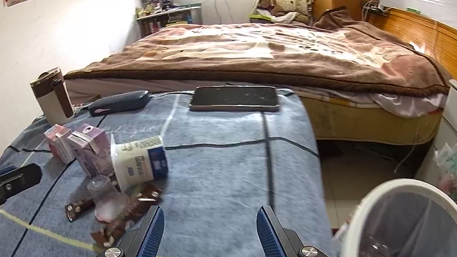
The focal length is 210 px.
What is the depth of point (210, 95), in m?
0.388
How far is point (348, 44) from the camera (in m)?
1.029
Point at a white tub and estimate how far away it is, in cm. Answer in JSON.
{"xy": [139, 164], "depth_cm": 22.6}
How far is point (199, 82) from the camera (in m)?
0.677
